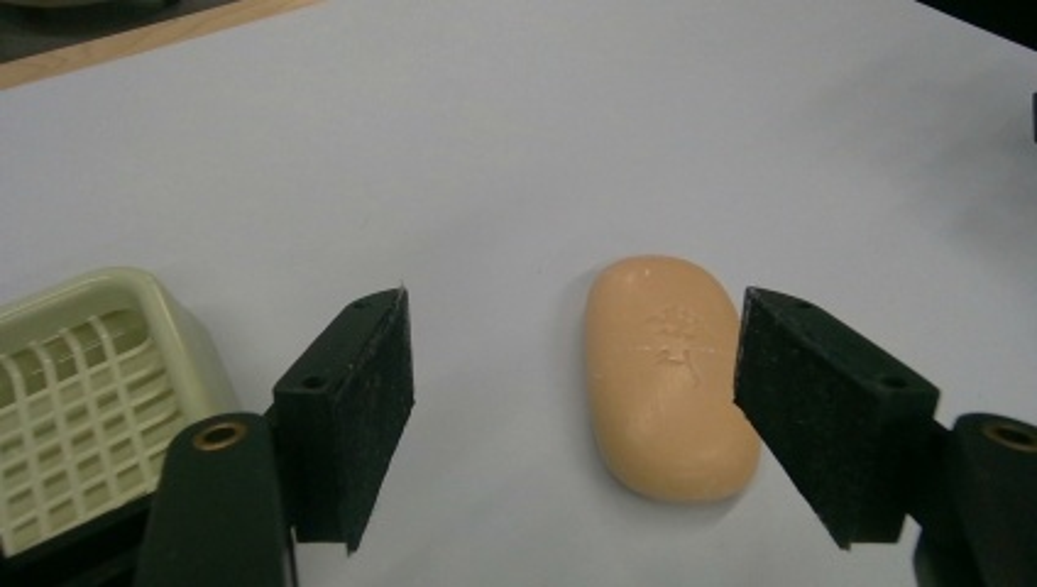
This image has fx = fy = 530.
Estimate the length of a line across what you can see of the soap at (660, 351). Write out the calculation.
Real size: about 8.8 cm
Edge pixels: (644, 255), (687, 503)
Size in the image = sqrt((687 - 644)^2 + (503 - 255)^2) = 252 px
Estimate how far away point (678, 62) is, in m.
0.318
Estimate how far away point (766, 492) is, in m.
0.172
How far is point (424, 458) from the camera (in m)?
0.175
